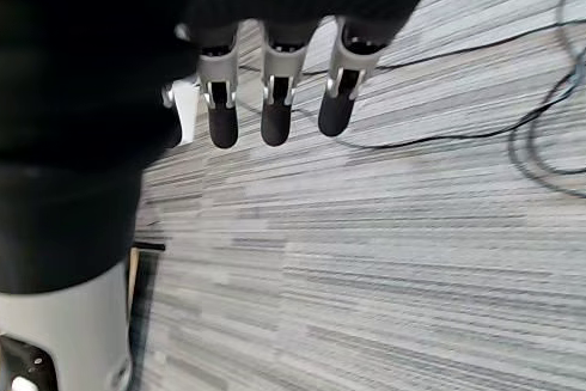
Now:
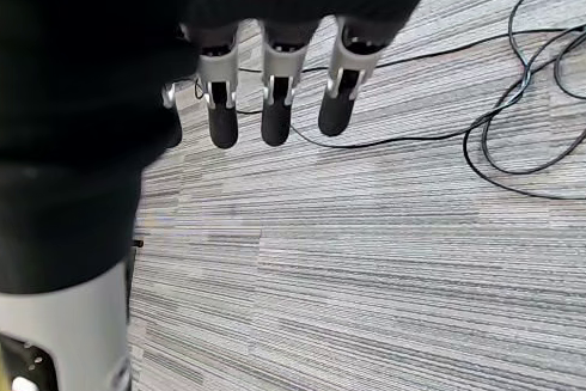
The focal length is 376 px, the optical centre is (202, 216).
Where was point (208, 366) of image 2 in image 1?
[232, 373]
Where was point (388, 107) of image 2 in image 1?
[423, 104]
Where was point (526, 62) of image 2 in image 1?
[577, 54]
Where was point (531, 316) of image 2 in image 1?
[584, 326]
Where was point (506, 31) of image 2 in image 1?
[554, 22]
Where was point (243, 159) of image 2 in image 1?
[268, 161]
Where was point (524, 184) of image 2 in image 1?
[576, 184]
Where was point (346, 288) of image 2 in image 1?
[378, 295]
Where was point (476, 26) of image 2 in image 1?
[520, 18]
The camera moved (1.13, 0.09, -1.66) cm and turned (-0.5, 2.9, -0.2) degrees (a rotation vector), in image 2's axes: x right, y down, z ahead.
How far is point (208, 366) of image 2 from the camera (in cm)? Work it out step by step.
Same point in image 1: (232, 373)
Lens distortion: small
With the camera's turn undone = (232, 373) rotated by (0.5, -2.9, 0.2) degrees = (212, 369)
Disparity in x = 212 - 208 = 4 px, too small to triangulate
Depth ~ 97.1 cm
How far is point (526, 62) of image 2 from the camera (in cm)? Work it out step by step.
Same point in image 1: (577, 54)
Lens distortion: small
With the camera's turn undone = (577, 54) rotated by (0.5, -2.9, 0.2) degrees = (543, 59)
Disparity in x = 543 - 526 = 17 px
Pixels from centre = 543 - 202 = 341 px
Depth = (focal length * move right - pixels from centre * move ahead) / disparity = (376 * 1.13 - 341 * (-1.66)) / 17 = (424.88 - (-566.06)) / 17 = 990.94 / 17 = 58.3 cm
